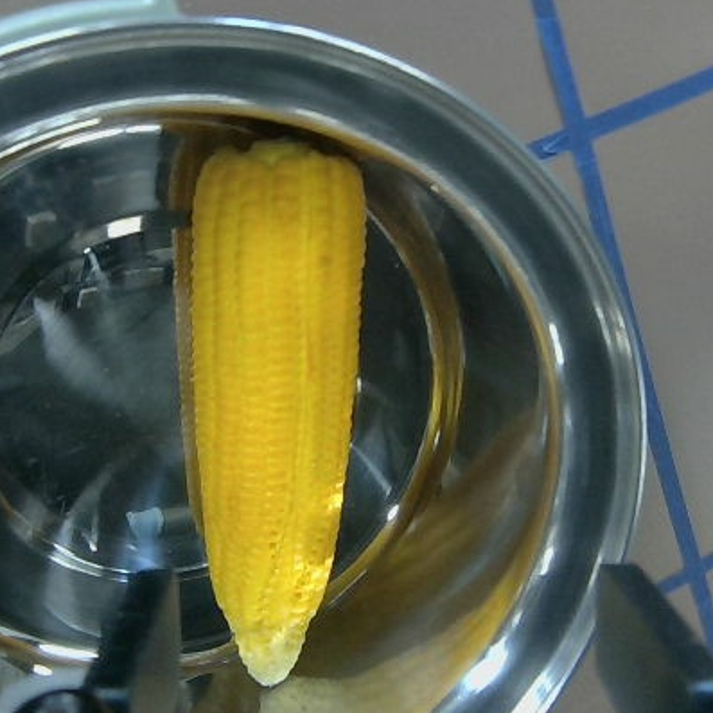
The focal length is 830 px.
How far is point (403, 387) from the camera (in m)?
0.297
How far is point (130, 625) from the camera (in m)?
0.128
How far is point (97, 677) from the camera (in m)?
0.115
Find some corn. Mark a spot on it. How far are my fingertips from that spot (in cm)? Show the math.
Where the fingertips would meet: at (381, 597), depth ≈ 16.0 cm
Corn: at (279, 207), depth ≈ 22.1 cm
Ahead = object depth - fingertip depth = 22.1 - 16.0 = 6.1 cm
Right of the fingertips ≈ -2.3 cm
Down from the fingertips ≈ -8.2 cm
Total distance = sqrt(ahead^2 + right^2 + down^2) = sqrt(6.1^2 + (-2.3)^2 + (-8.2)^2) = 10.5 cm
